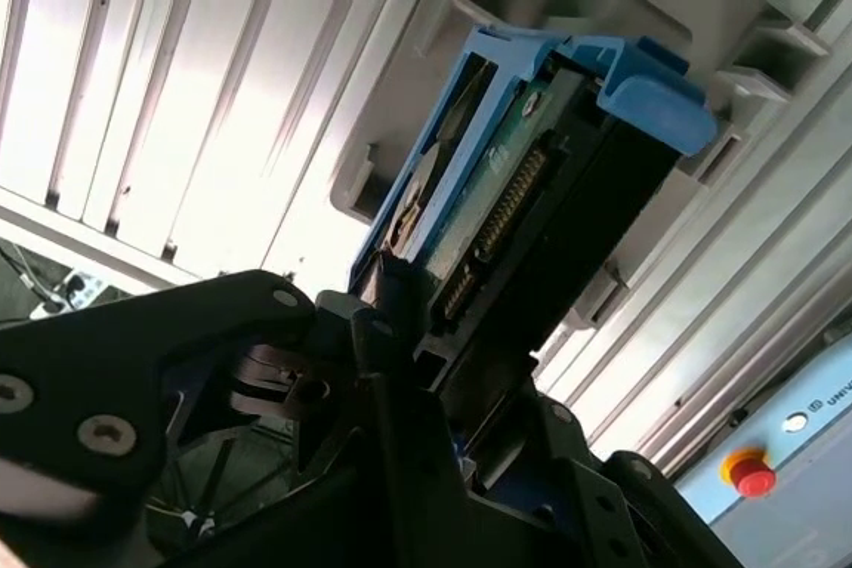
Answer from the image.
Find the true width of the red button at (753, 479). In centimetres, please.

~3.1 centimetres

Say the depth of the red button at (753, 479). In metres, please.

~0.433 metres

